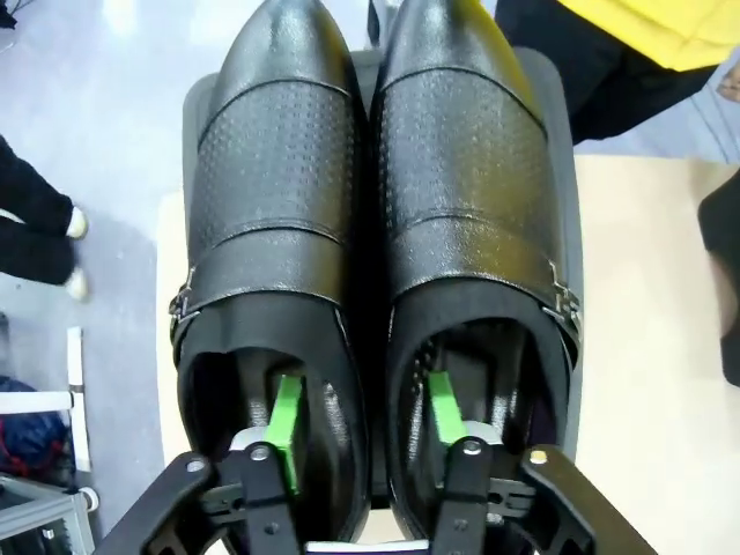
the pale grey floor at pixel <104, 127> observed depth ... 141.4 cm.
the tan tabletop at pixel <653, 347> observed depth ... 28.3 cm.
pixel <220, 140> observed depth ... 15.1 cm.
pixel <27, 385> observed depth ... 121.4 cm.
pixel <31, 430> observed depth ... 108.3 cm.
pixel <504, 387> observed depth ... 13.4 cm.
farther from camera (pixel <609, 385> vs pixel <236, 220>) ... Pixel <609, 385>.
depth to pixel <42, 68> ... 154.8 cm.
